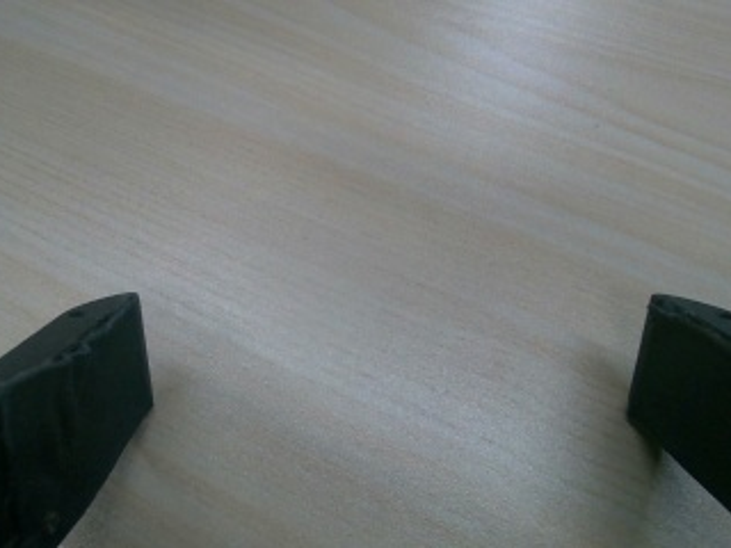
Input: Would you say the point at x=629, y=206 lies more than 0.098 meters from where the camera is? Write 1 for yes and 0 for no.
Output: 1
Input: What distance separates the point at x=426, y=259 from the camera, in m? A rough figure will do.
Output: ~0.12 meters.
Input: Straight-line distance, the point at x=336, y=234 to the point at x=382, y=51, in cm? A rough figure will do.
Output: ~6 centimeters.
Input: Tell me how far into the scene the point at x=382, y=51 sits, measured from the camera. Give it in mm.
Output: ~146 millimeters.
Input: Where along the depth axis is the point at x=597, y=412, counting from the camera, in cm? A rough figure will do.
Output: ~10 centimeters.
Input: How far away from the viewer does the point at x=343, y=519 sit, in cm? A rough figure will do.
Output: ~9 centimeters.
